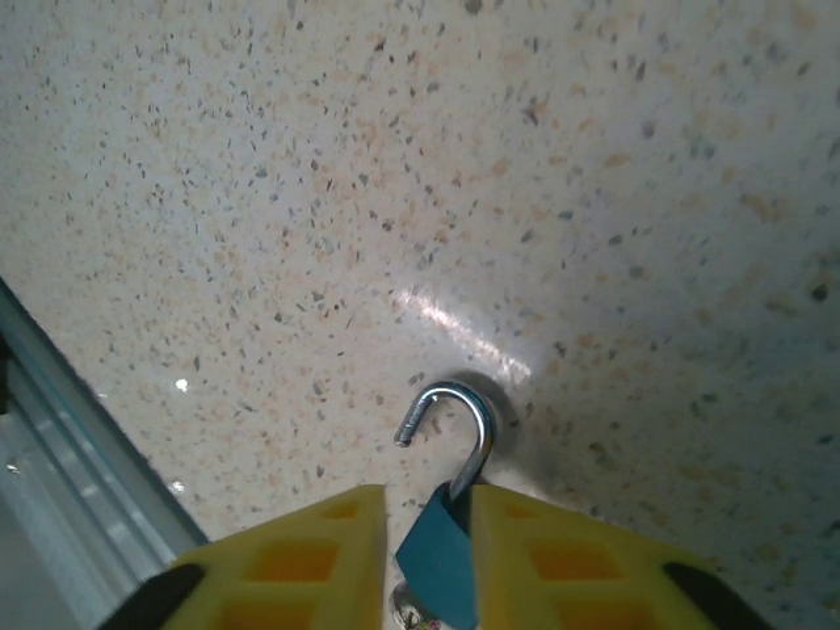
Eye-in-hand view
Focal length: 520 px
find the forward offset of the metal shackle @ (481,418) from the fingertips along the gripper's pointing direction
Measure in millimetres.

18 mm

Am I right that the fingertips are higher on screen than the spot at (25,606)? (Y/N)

Y

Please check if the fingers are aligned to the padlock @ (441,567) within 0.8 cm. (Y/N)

N

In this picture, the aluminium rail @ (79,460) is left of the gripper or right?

Left

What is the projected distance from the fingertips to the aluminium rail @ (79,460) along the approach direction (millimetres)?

125 mm

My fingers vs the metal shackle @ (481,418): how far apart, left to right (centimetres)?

1.1 cm right

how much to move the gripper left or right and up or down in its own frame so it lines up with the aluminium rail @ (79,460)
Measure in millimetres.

171 mm left, 100 mm down

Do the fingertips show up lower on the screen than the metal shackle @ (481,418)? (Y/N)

Y

